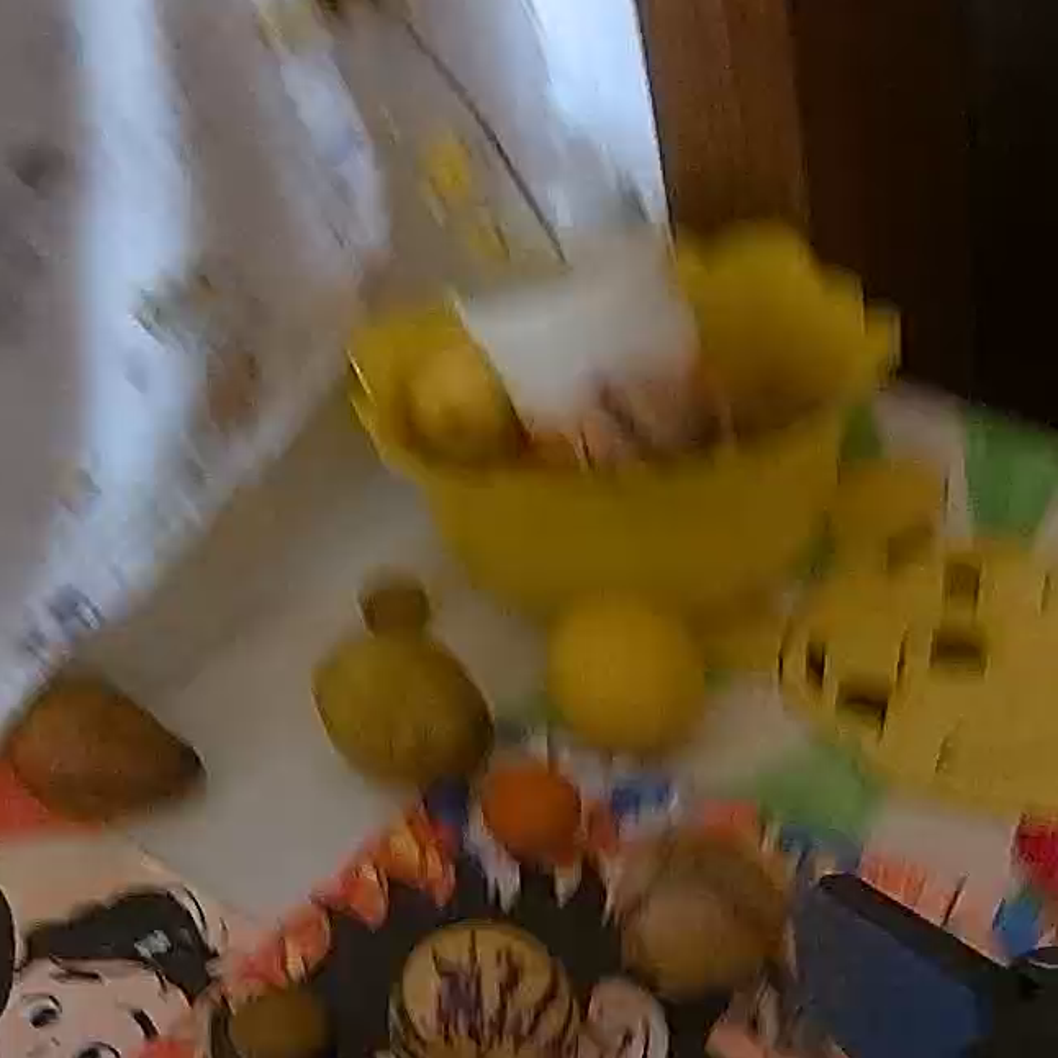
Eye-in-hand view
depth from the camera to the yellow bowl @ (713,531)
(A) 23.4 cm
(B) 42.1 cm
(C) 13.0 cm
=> B
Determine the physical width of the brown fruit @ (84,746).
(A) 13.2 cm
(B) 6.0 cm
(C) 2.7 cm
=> B
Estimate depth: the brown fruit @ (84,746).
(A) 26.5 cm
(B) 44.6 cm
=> B
